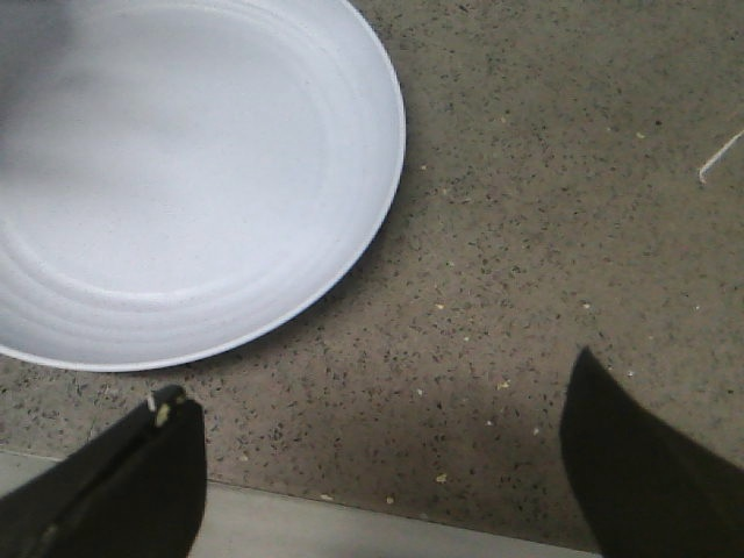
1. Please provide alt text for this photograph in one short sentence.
A round, pale dish rests on a speckled brown surface, with dark gripper fingers at the lower edge.
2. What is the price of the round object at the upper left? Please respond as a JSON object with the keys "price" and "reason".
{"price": null, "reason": "The price cannot be determined from the photograph."}
3. How far do I need to slide sideways to line up with the plate @ 176,174? Tell me briefly.
From here, 0.095 m to the left.
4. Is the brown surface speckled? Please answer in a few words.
Yes, it is speckled.
